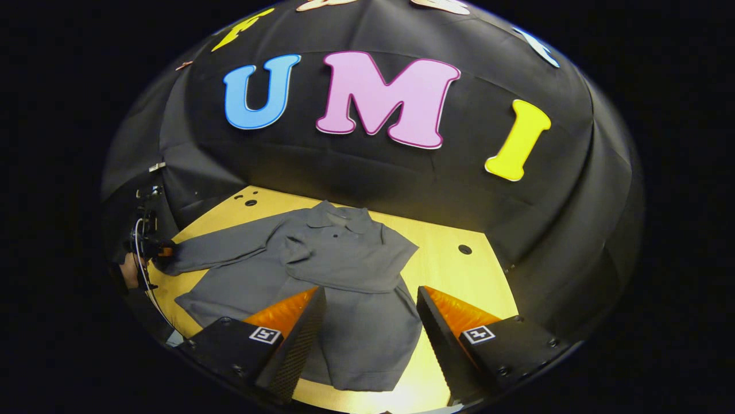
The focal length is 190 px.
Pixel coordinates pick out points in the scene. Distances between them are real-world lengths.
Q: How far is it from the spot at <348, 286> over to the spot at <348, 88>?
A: 56 cm
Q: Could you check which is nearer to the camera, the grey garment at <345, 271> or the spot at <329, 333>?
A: the spot at <329, 333>
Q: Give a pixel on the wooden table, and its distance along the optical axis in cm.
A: <459, 271>, 50 cm
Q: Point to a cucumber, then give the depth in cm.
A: not in frame
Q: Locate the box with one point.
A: box not visible
